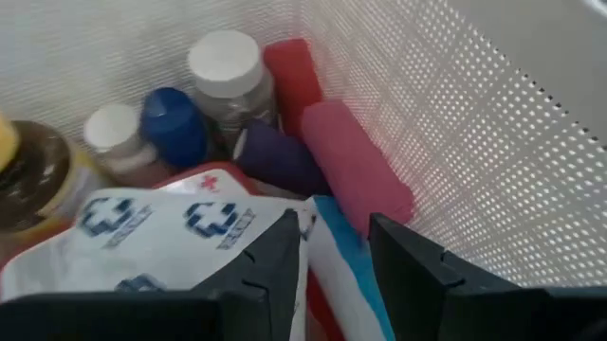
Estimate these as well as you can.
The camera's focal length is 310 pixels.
The depth of the spot at (208, 47) exceeds that of the spot at (428, 186) by thirty-one millimetres.
Out of the spot at (417, 63) and the spot at (68, 133), the one further from the camera is the spot at (68, 133).
Measured from the camera, the spot at (370, 264) is one hundred eighty-nine millimetres away.
